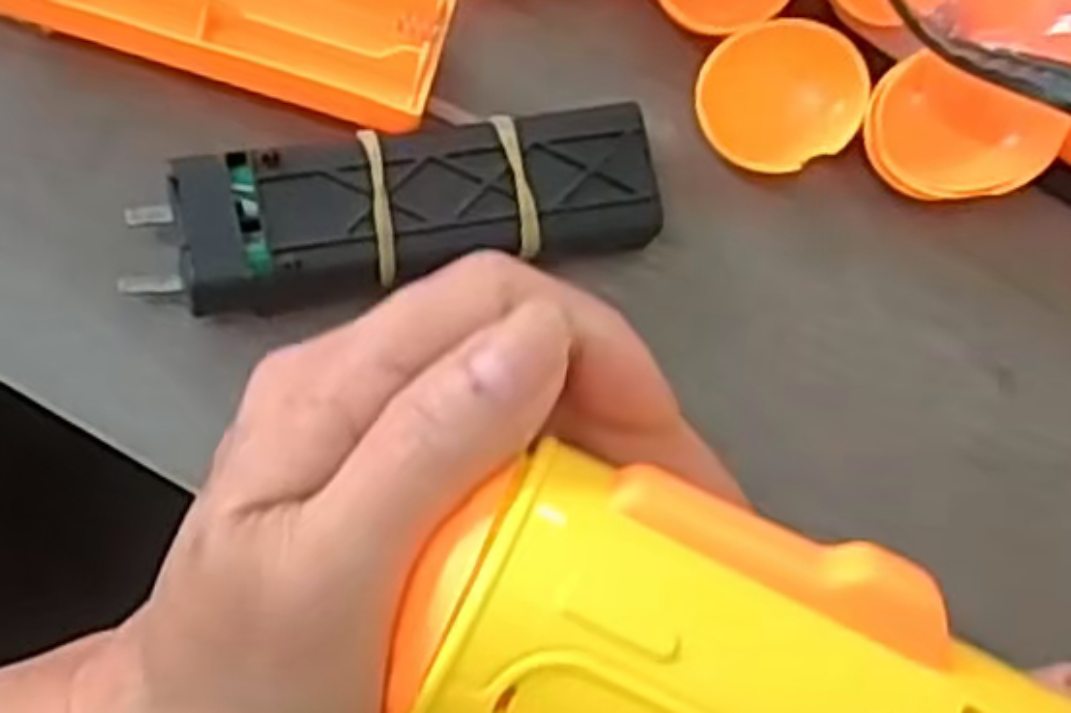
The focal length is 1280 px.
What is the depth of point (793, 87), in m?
0.30
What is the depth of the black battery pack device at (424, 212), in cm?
29.0
